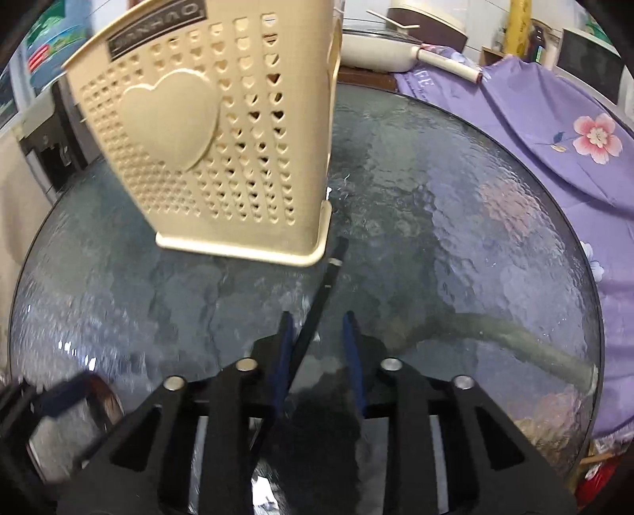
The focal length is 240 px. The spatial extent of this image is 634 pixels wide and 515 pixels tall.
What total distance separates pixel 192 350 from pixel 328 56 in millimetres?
156

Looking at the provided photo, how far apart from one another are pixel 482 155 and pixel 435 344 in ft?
0.94

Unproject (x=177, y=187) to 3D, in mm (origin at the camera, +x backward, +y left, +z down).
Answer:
(-114, 76, -37)

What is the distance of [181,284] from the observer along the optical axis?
0.15 meters

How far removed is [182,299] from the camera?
14.1 cm

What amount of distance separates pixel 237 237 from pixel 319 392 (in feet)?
0.33

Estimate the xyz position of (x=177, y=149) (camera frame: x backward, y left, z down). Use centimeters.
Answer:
(-9.1, 6.4, -4.9)

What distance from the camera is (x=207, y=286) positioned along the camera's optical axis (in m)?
0.15

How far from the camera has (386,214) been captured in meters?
0.18

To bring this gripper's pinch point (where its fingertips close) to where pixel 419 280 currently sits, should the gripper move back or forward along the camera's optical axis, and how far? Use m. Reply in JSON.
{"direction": "forward", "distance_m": 0.021}

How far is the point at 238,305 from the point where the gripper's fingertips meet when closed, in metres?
0.05

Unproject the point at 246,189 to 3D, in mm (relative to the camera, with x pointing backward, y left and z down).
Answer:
(-111, 34, -32)

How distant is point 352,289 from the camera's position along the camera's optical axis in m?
0.15

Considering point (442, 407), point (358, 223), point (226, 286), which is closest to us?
point (442, 407)

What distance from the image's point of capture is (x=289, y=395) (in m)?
0.11

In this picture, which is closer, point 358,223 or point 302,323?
point 302,323

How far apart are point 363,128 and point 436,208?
6.23 inches

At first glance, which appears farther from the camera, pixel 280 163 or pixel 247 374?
pixel 280 163

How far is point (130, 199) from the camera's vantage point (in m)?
0.21

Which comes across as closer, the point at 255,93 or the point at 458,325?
the point at 255,93

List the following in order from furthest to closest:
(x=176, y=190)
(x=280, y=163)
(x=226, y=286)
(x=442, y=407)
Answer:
(x=226, y=286)
(x=176, y=190)
(x=280, y=163)
(x=442, y=407)

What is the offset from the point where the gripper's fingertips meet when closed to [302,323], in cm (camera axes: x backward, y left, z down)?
(-0.4, 0.9, 0.2)

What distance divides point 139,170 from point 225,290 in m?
0.09

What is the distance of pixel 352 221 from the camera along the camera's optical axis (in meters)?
0.18

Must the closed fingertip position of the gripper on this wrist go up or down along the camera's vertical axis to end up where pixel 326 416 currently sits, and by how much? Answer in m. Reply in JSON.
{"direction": "down", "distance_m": 0.044}

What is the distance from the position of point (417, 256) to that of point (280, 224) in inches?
3.84

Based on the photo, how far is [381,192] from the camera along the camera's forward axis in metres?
0.20
